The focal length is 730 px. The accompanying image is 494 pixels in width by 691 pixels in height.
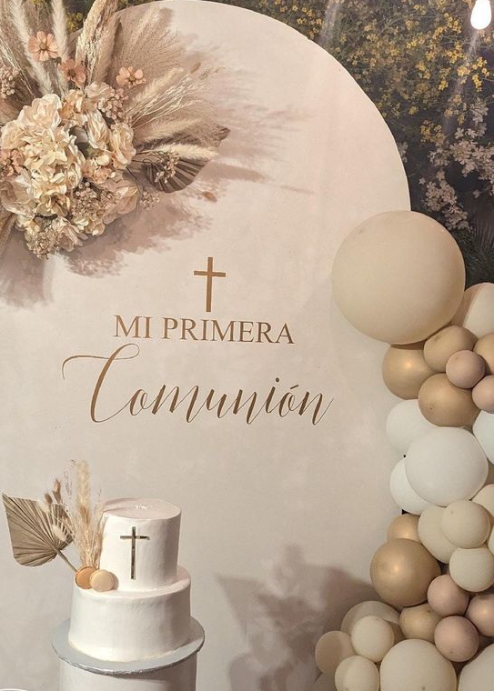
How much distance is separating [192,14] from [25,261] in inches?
32.8

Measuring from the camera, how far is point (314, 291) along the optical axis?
226 centimetres

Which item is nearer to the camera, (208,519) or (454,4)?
(208,519)

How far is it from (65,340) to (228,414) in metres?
0.52

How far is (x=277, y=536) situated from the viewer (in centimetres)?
226

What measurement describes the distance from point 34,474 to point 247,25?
4.66ft

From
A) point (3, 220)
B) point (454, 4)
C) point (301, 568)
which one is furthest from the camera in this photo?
point (454, 4)

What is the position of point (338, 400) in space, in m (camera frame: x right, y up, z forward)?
(0.29, -0.17, 2.29)

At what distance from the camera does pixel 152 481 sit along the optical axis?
7.03 feet

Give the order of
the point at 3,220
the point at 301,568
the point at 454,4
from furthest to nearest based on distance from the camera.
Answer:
the point at 454,4 > the point at 301,568 > the point at 3,220

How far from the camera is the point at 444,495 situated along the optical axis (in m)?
1.96

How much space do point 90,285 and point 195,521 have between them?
0.76m

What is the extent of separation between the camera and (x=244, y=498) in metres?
2.22

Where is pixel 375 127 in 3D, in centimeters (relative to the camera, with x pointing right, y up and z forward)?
(39, 66, 228)

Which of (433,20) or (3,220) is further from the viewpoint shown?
(433,20)

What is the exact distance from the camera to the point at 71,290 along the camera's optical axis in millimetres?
2055

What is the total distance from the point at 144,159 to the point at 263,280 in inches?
19.5

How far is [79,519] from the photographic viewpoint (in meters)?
1.64

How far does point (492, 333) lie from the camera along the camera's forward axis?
2040mm

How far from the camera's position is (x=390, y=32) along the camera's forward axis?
11.5 feet

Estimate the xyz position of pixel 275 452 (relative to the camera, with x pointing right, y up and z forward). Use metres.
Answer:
(0.09, -0.33, 2.24)

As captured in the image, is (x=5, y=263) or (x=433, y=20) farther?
(x=433, y=20)

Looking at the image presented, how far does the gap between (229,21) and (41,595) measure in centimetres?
174
